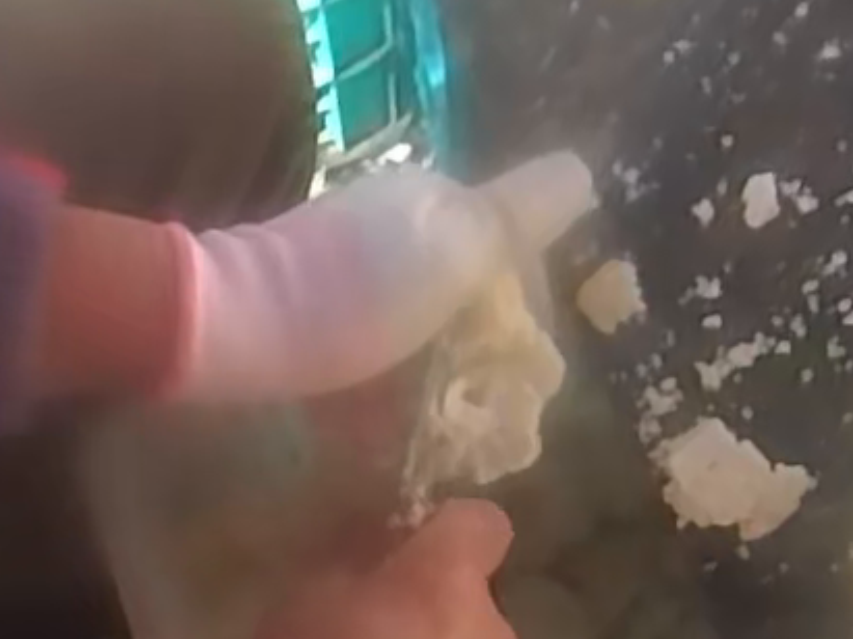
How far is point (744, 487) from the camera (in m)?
0.408
